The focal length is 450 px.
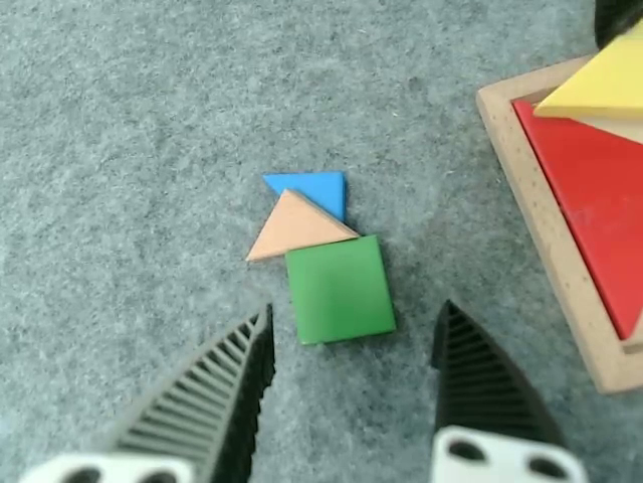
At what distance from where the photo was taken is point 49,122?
21.2 centimetres

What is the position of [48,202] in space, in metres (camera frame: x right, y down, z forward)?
(-0.119, -0.018, 0.199)

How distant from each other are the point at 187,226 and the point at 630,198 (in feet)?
0.52

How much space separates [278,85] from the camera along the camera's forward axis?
0.19 meters

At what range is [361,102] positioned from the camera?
0.18 meters

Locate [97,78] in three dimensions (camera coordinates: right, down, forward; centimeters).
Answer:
(-10.4, -7.8, 21.3)

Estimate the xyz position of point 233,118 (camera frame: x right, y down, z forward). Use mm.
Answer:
(-37, -53, 192)

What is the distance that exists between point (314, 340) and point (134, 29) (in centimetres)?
17.3

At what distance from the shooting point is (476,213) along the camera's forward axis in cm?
15.9

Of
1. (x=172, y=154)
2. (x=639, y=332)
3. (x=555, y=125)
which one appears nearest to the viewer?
(x=639, y=332)

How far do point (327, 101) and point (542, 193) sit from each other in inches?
3.49

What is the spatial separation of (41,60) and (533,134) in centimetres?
22.8

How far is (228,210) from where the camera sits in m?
0.18

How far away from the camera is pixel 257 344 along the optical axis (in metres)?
0.11

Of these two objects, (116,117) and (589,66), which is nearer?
(589,66)

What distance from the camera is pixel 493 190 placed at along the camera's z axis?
160 mm

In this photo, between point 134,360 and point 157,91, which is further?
point 157,91

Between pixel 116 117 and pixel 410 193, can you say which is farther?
pixel 116 117

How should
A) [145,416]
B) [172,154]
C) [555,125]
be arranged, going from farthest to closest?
[172,154] → [555,125] → [145,416]

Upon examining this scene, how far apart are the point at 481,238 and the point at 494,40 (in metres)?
0.08

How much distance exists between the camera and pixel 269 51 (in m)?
0.20

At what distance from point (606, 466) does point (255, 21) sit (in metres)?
0.21

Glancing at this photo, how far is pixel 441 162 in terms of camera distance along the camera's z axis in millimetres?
167
